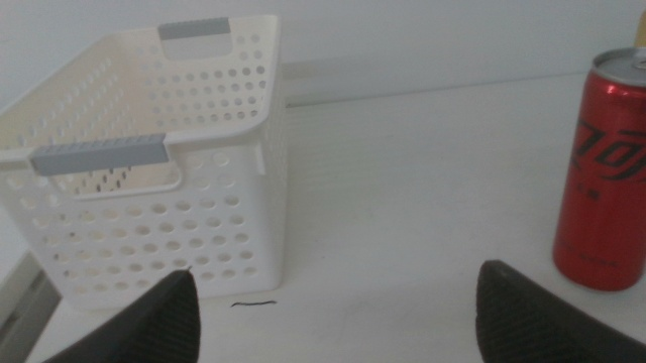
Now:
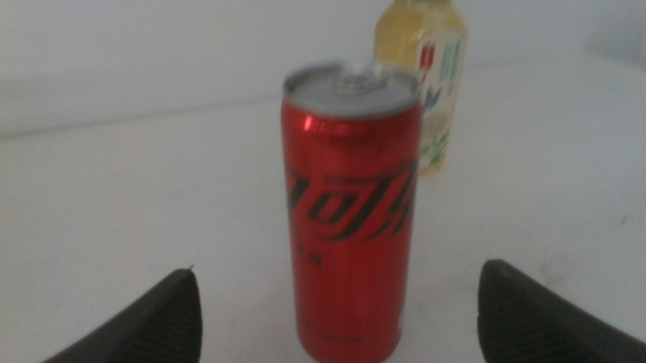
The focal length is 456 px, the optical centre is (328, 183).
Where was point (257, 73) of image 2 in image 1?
[495, 62]
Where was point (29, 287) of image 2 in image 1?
[346, 206]
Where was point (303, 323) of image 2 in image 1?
[563, 248]
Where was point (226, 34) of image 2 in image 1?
[474, 29]
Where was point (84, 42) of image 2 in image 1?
[364, 38]
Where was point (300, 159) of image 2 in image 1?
[598, 118]
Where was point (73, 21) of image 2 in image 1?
[360, 22]
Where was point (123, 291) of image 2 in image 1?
[410, 217]
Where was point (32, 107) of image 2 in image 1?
[321, 87]
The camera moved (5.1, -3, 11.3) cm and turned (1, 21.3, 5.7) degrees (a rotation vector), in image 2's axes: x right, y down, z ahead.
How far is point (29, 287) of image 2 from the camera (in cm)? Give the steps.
Match in image 1: (346, 206)
Lens distortion: small
Without the rotation = (346, 206) rotated by (-1, -21.3, -5.7) degrees = (174, 222)
Disparity in x = 174 - 29 = 145 px
Pixels from centre = 174 - 328 = -154 px
Depth = (focal length * move right - pixels from centre * move ahead) / disparity = (456 * 5.1 - (-154) * 11.3) / 145 = (2325.6 - (-1740.2)) / 145 = 4065.8 / 145 = 28.0 cm
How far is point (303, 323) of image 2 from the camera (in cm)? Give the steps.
Match in image 1: (563, 248)
Lens distortion: small
Without the rotation = (563, 248) rotated by (-1, -21.3, -5.7) degrees = (381, 235)
Disparity in y = 235 - 323 = -88 px
Pixels from centre = 235 - 183 = 52 px
Depth = (focal length * move down - pixels from centre * move ahead) / disparity = (456 * (-3) - 52 * 11.3) / (-88) = (-1368 - 587.6) / (-88) = -1955.6 / (-88) = 22.2 cm
